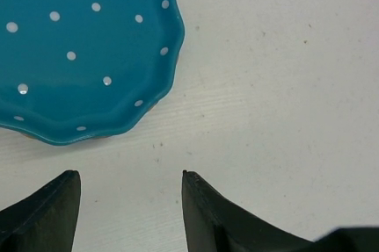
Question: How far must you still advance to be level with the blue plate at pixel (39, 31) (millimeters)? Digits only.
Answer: 138

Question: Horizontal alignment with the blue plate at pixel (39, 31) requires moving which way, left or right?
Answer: left

